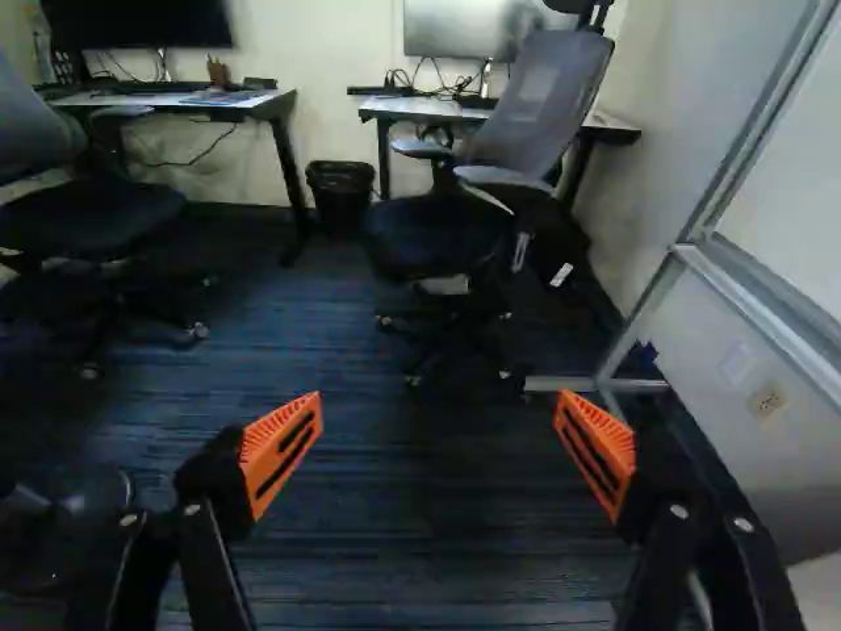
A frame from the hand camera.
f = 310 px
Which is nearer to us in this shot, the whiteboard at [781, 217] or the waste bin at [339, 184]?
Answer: The whiteboard.
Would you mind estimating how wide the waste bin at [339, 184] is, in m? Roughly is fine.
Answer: About 0.31 m.
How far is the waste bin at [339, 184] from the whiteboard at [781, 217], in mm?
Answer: About 1800 mm.
